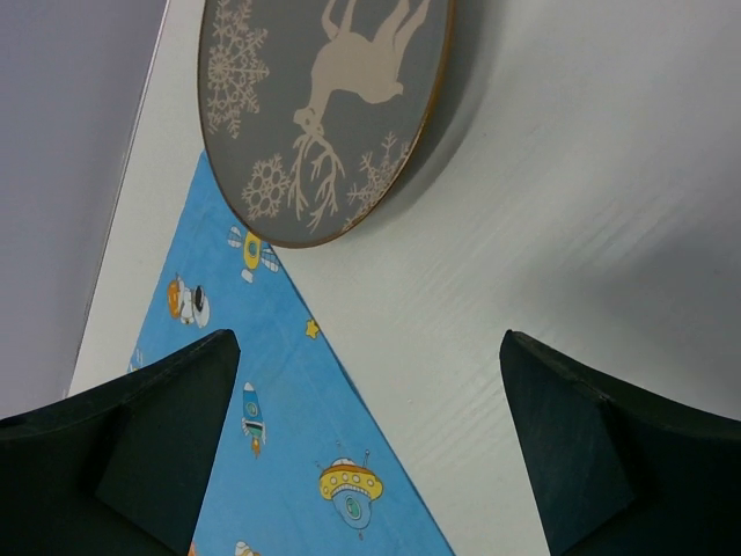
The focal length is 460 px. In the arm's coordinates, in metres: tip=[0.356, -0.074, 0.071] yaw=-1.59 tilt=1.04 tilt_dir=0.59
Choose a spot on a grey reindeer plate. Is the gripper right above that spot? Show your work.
Grey reindeer plate: pixel (317, 89)
Spot straight below the gripper: (478, 315)
Offset right in the image ≈ -0.097 m
Offset up in the image ≈ 0.116 m
Image right, in the arm's axes = (cos(yaw), sin(yaw)) = (cos(-1.59), sin(-1.59)) = (-0.019, -1.000)
Image up, in the arm's axes = (-sin(yaw), cos(yaw)) = (1.000, -0.019)
Move = offset right × image right + offset up × image up = -0.097 × (-0.019, -1.000) + 0.116 × (1.000, -0.019) = (0.118, 0.095) m
Target = tip + move = (0.356, -0.074) + (0.118, 0.095) = (0.474, 0.021) m
Length of the move = √(0.118² + 0.095²) = 0.151 m
Lined up (within 0.02 m)? 0.151 ≥ 0.02, so no
